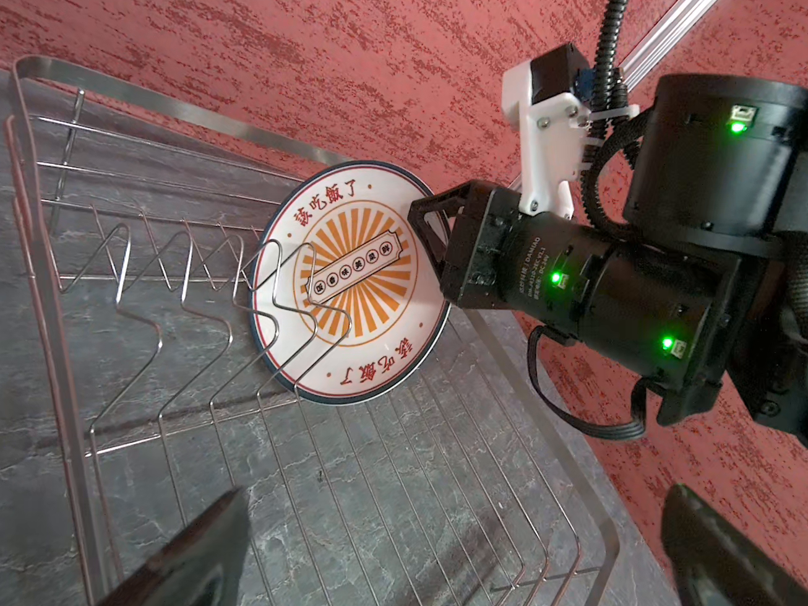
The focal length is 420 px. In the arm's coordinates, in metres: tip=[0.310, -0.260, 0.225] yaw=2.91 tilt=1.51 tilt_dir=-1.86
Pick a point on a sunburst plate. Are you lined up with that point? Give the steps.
Sunburst plate: at (351, 283)
Where the gripper would land if lowered vertically: below the image
Offset right in the image ≈ -0.003 m
Offset up in the image ≈ 0.226 m
Image right, in the arm's axes = (cos(yaw), sin(yaw)) = (cos(2.91), sin(2.91)) = (-0.973, 0.230)
Image up, in the arm's axes = (-sin(yaw), cos(yaw)) = (-0.230, -0.973)
Move = offset right · image right + offset up · image up = -0.003 · (-0.973, 0.230) + 0.226 · (-0.230, -0.973) = (-0.049, -0.221) m
New position = tip + move = (0.310, -0.260) + (-0.049, -0.221) = (0.261, -0.481) m
Length of the move = √((-0.049)² + (-0.221)²) = 0.226 m
Lined up (within 0.02 m)? 0.226 ≥ 0.02, so no
